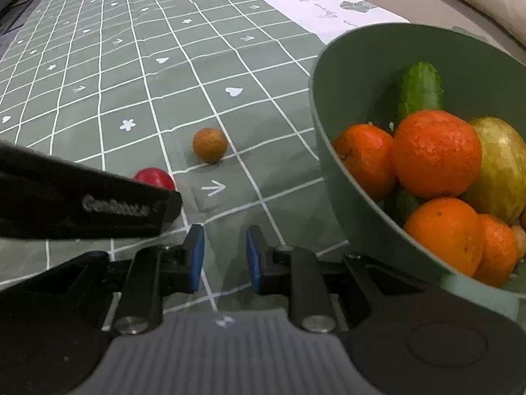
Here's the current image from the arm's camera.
1. If a sheet were pulled sideways across the picture so it covered the cucumber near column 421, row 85 before the small brown fruit near column 210, row 143, which side would it come from, right or left?
(A) right
(B) left
A
2. Dragging the mouse pointer from the small brown fruit near column 210, row 143 to the yellow-green fruit near column 499, row 193 in this image, which way would it move, right or left?
(A) left
(B) right
B
3. If you convert top-origin pixel y to y-up coordinates using y' = height - y, which has the smaller y', the cucumber or the yellow-green fruit near column 499, row 193?
(A) the yellow-green fruit
(B) the cucumber
A
4. Compared with the right side of the image, does the left side show less or more of the cucumber?
(A) more
(B) less
B
